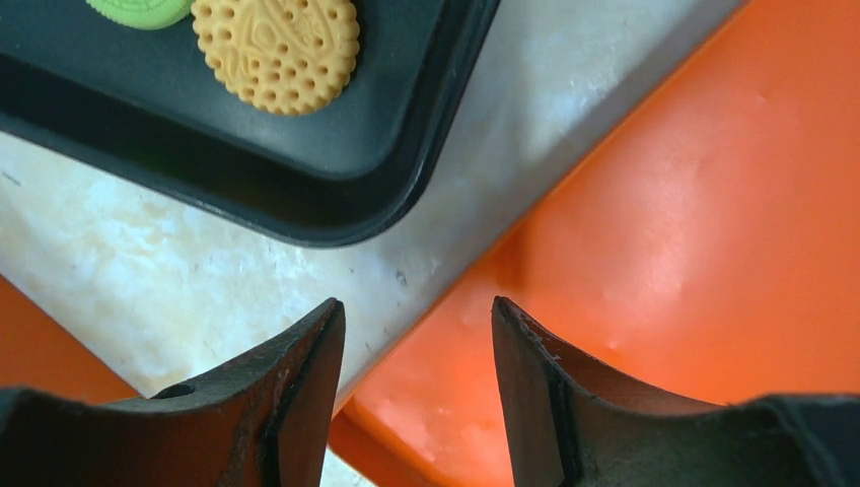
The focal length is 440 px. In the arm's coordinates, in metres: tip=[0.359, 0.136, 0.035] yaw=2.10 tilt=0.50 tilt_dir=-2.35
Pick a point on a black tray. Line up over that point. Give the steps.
Black tray: at (115, 96)
Where the gripper would land: (426, 282)
Error right in the picture: about -0.107 m
Error up in the picture: about 0.066 m
Picture right, in the arm's axes = (cos(yaw), sin(yaw)) = (cos(2.10), sin(2.10)) = (-0.505, 0.863)
Picture up, in the arm's axes = (-sin(yaw), cos(yaw)) = (-0.863, -0.505)
Move = error right * picture right + error up * picture up = -0.107 * (-0.505, 0.863) + 0.066 * (-0.863, -0.505) = (-0.003, -0.126) m
New position = tip + move = (0.359, 0.136) + (-0.003, -0.126) = (0.356, 0.010) m
Distance to move = sqrt((-0.003)^2 + (-0.126)^2) = 0.126 m
Lined up already (within 0.02 m)? 0.126 >= 0.02, so no
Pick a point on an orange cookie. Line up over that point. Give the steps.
Orange cookie: at (279, 45)
Where the gripper would land: (426, 282)
Error right in the picture: about -0.040 m
Error up in the picture: about 0.082 m
Picture right, in the arm's axes = (cos(yaw), sin(yaw)) = (cos(2.10), sin(2.10)) = (-0.505, 0.863)
Picture up, in the arm's axes = (-sin(yaw), cos(yaw)) = (-0.863, -0.505)
Move = error right * picture right + error up * picture up = -0.040 * (-0.505, 0.863) + 0.082 * (-0.863, -0.505) = (-0.051, -0.076) m
New position = tip + move = (0.359, 0.136) + (-0.051, -0.076) = (0.308, 0.060) m
Distance to move = sqrt((-0.051)^2 + (-0.076)^2) = 0.092 m
Lined up already (within 0.02 m)? 0.092 >= 0.02, so no
